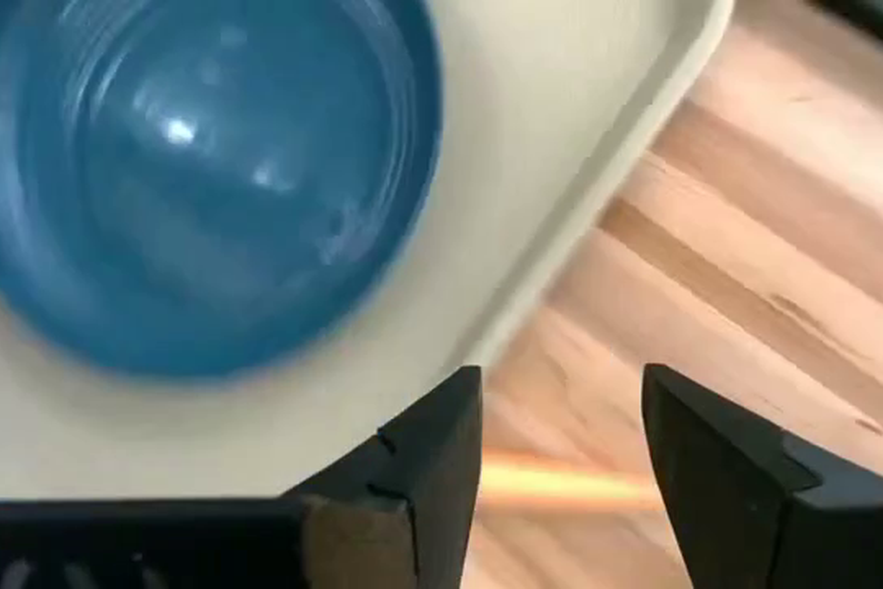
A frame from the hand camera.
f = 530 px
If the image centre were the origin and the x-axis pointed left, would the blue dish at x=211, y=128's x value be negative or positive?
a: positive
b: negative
a
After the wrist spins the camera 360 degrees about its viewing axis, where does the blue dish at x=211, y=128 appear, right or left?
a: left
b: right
a
